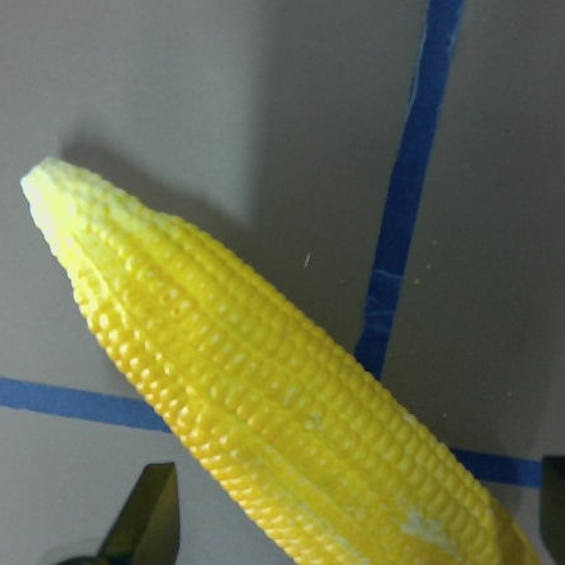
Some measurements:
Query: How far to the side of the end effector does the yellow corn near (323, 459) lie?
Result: left: 0.8 cm
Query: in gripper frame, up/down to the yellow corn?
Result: up: 0.6 cm
